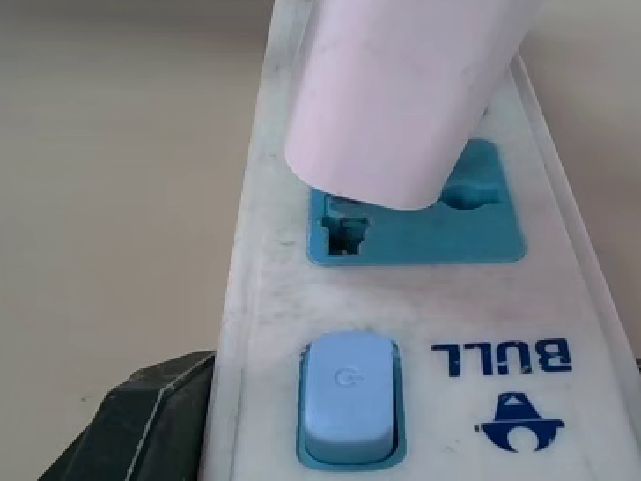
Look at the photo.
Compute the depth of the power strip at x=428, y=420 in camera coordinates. Roughly 7.9 cm from the viewpoint.
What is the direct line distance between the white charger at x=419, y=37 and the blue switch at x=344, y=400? Approximately 4.2 cm.
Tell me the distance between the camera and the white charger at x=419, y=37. Close to 8.1 cm.
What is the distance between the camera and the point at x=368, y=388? Roughly 8.0 cm from the viewpoint.
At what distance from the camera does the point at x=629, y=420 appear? The depth is 7.8 cm.
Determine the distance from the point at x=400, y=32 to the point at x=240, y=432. Around 4.9 cm.
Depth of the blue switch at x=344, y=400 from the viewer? It's about 7.9 cm away.
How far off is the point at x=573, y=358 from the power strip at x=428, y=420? About 2.1 cm, straight-line.
